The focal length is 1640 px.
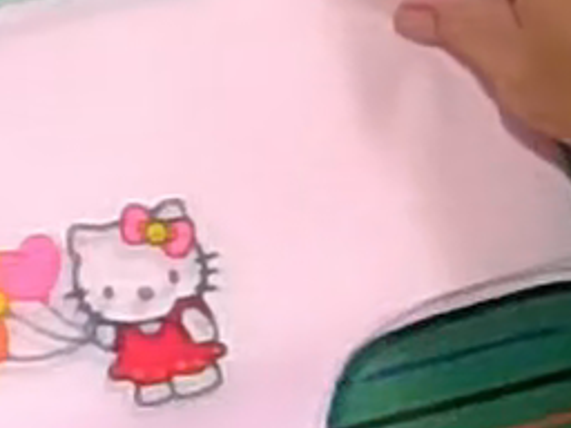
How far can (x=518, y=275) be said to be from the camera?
21.73 inches

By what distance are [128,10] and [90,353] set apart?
11.2 centimetres

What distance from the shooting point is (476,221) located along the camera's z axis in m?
0.55

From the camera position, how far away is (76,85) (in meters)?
0.53

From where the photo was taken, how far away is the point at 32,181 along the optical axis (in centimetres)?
52.3

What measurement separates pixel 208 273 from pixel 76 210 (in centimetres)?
4.7

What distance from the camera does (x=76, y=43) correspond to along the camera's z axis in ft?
1.73

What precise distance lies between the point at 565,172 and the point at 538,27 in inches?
3.19

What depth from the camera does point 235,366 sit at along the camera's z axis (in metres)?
0.52

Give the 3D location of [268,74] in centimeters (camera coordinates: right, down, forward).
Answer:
(-0.6, -4.5, 53.8)

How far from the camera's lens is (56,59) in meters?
0.53

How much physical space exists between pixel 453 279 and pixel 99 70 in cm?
13.5

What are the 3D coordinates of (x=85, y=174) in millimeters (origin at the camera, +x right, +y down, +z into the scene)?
(-64, -13, 525)

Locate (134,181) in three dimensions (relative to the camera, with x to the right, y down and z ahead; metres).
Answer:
(-0.049, -0.010, 0.528)

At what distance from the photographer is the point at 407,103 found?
550 mm

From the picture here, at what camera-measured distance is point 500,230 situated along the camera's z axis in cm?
55.1
